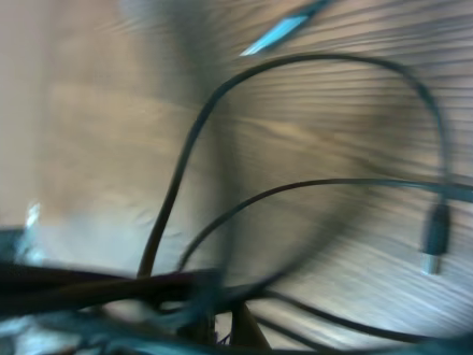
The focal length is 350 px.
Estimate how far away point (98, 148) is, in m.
0.650
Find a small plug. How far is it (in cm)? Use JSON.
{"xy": [435, 243], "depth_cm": 25.3}
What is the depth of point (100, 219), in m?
0.634
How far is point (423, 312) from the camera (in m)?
0.258
